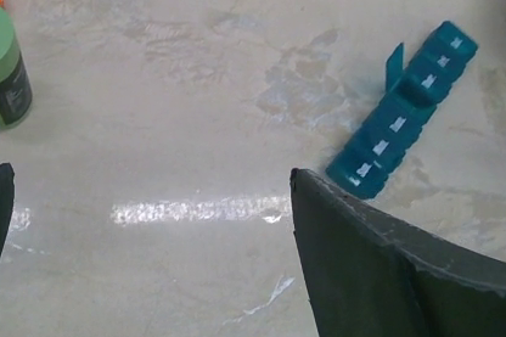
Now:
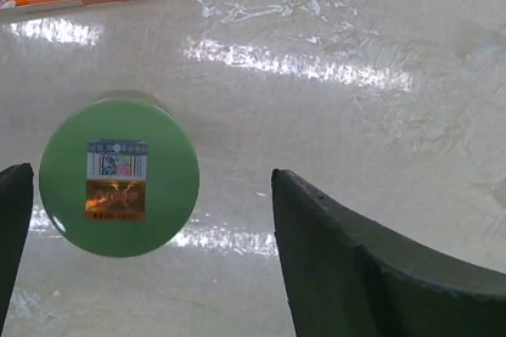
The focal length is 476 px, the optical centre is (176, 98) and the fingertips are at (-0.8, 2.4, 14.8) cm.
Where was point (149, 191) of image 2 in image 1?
out of view
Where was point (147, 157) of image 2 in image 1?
out of view
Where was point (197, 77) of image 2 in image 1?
[43, 59]
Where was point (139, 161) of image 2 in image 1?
out of view
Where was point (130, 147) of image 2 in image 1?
out of view
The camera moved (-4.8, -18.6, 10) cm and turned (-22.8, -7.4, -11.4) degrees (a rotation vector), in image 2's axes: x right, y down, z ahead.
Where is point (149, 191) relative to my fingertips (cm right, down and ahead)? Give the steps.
Match in image 1: out of view, so can't triangulate
Depth by eye ≈ 14.4 cm
Right of the camera = (x - centre x) · depth / focal length = (149 - 176) · 14.4 / 476 = -0.8 cm
Down from the camera = (y - centre y) · depth / focal length = (191 - 98) · 14.4 / 476 = 2.8 cm
From the fingertips = (right, down, depth) - fingertips = (-0.8, 2.8, 14.4) - (-0.8, 2.4, 14.8) = (0.0, 0.4, -0.4) cm
Would closing now pinch that exact spot? yes
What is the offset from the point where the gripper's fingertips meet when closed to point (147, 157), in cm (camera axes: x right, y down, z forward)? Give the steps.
Match in image 1: out of view, so can't triangulate
Depth by eye ≈ 14.4 cm
Right of the camera = (x - centre x) · depth / focal length = (147 - 176) · 14.4 / 476 = -0.9 cm
Down from the camera = (y - centre y) · depth / focal length = (157 - 98) · 14.4 / 476 = 1.8 cm
From the fingertips = (right, down, depth) - fingertips = (-0.9, 1.8, 14.4) - (-0.8, 2.4, 14.8) = (-0.1, -0.6, -0.4) cm
Would closing now pinch that exact spot? yes
